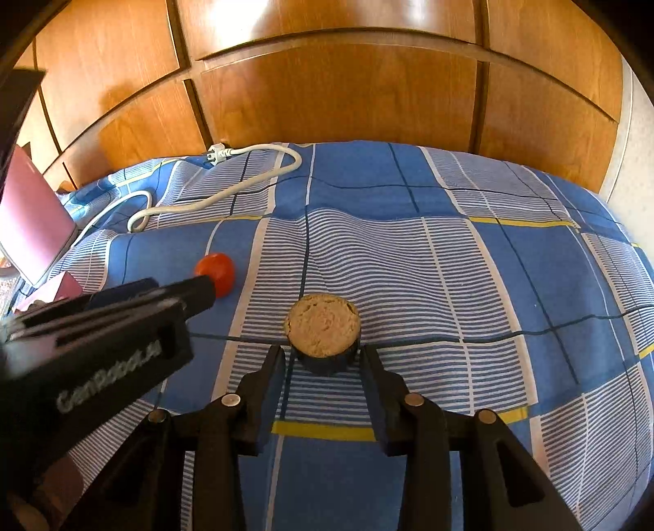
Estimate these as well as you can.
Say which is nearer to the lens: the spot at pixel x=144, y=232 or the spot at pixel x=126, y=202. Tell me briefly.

Pretty sure it's the spot at pixel x=144, y=232.

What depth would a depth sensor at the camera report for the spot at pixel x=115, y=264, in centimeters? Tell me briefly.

18.2 cm.

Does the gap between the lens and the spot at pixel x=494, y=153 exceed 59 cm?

nope

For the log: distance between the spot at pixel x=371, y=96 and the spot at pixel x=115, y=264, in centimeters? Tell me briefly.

That's roughly 34.5 cm.

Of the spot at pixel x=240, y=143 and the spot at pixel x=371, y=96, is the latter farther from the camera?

nope

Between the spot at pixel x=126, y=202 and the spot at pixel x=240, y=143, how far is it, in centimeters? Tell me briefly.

Around 19.6 cm.

